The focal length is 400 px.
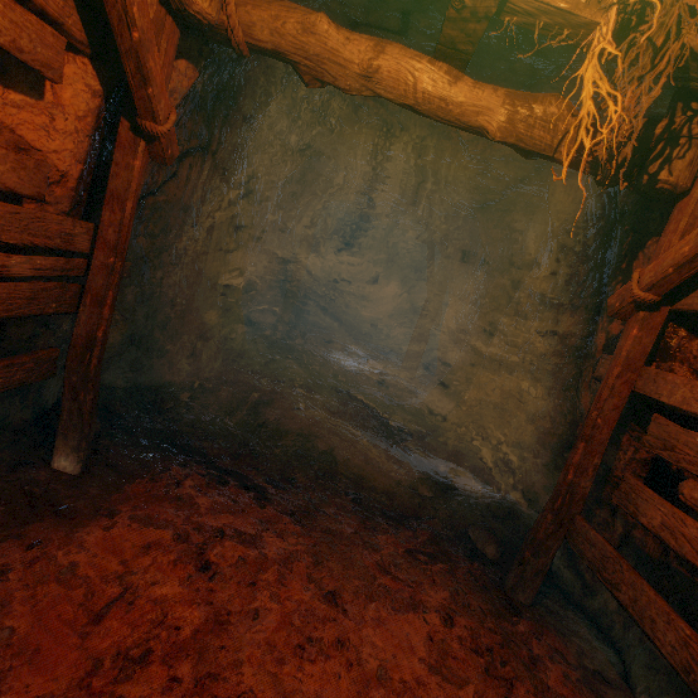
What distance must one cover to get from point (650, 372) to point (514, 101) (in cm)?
229

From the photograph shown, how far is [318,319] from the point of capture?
1744cm

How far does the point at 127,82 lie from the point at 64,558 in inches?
130

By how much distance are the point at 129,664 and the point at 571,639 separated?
337cm

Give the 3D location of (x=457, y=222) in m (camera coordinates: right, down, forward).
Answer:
(2.70, -3.11, 10.01)

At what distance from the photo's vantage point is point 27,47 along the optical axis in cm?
230

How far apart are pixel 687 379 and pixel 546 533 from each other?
5.41 ft

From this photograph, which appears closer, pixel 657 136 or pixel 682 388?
pixel 682 388

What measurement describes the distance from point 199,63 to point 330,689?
197 inches

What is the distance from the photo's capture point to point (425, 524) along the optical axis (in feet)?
14.5

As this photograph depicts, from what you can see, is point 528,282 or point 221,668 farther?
point 528,282

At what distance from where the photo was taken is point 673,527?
2453 mm

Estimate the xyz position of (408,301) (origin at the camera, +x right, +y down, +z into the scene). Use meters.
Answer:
(2.56, -1.98, 17.13)

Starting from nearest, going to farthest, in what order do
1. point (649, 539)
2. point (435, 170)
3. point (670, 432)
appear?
1. point (670, 432)
2. point (649, 539)
3. point (435, 170)

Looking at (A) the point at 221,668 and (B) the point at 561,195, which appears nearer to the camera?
(A) the point at 221,668

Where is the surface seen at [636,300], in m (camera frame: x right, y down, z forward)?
(2.17, -0.36, 3.00)

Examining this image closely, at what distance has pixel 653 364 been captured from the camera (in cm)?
335

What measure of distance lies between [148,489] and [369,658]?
223cm

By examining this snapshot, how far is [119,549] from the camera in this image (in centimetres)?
271

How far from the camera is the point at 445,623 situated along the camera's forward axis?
2.92 meters

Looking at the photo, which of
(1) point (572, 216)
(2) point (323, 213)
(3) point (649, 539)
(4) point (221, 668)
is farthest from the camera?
(2) point (323, 213)

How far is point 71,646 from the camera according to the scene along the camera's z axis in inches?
83.4

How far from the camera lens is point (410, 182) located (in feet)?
27.2
